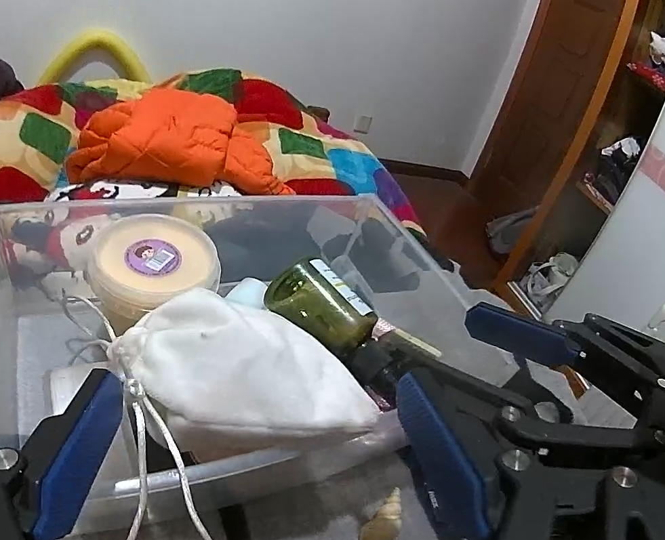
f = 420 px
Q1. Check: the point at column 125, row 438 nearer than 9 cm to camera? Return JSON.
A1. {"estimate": false}

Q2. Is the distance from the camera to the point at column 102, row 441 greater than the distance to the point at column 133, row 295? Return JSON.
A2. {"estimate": false}

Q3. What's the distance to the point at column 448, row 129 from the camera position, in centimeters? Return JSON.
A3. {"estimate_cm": 235.1}

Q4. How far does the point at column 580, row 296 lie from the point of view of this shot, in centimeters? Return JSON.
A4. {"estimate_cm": 132.2}

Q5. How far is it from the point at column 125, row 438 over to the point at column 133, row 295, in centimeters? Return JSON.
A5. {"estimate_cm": 7.0}

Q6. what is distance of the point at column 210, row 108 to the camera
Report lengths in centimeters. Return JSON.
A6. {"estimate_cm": 49.9}

